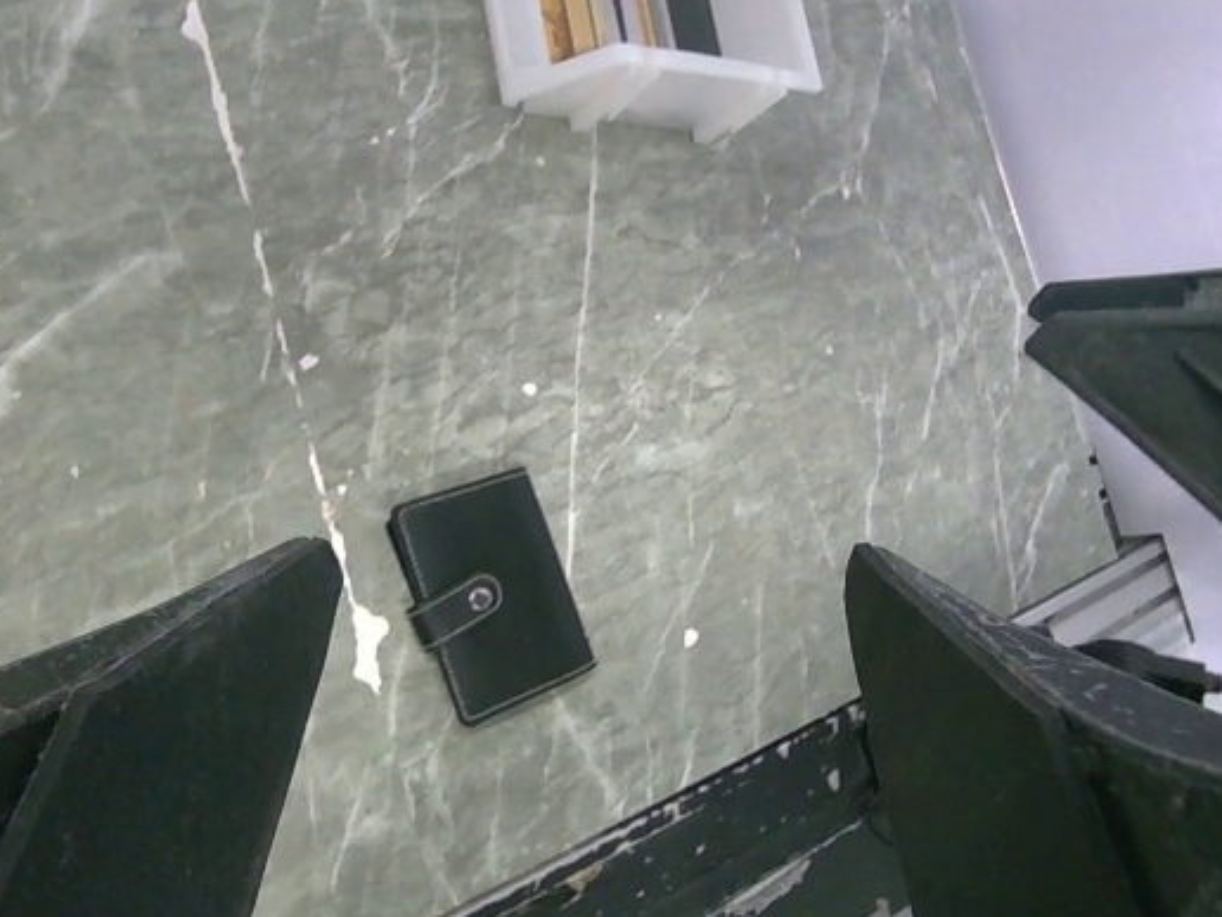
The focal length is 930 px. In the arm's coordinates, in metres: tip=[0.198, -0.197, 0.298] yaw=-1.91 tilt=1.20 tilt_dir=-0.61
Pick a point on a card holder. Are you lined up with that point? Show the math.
Card holder: pixel (493, 612)
Going straight down, the gripper lands at: (253, 639)
Error right in the image ≈ 0.102 m
Error up in the image ≈ 0.015 m
Image right, in the arm's axes = (cos(yaw), sin(yaw)) = (cos(-1.91), sin(-1.91)) = (-0.333, -0.943)
Image up, in the arm's axes = (-sin(yaw), cos(yaw)) = (0.943, -0.333)
Move = error right · image right + error up · image up = 0.102 · (-0.333, -0.943) + 0.015 · (0.943, -0.333) = (-0.020, -0.101) m
Target = tip + move = (0.198, -0.197) + (-0.020, -0.101) = (0.178, -0.298) m
Distance to move = √((-0.020)² + (-0.101)²) = 0.103 m
Lined up (within 0.02 m)? 0.103 ≥ 0.02, so no
